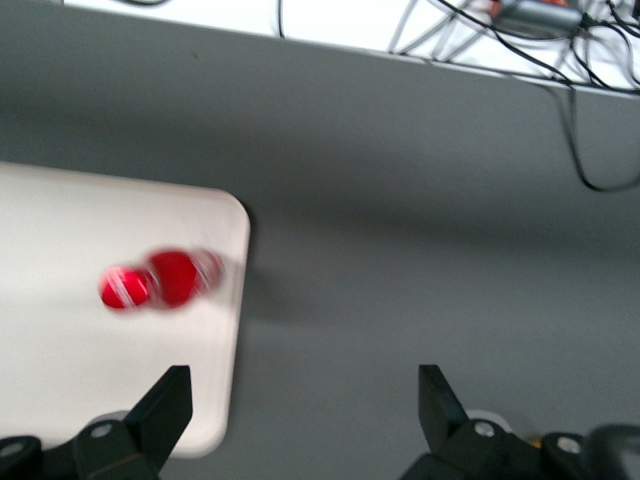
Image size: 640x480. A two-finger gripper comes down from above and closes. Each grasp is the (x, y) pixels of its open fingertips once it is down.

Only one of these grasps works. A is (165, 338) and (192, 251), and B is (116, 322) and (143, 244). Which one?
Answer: B

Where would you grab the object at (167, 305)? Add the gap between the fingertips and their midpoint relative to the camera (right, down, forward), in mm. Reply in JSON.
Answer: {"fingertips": [[149, 248], [163, 321]], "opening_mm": 53, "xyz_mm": [-119, 32, 273]}

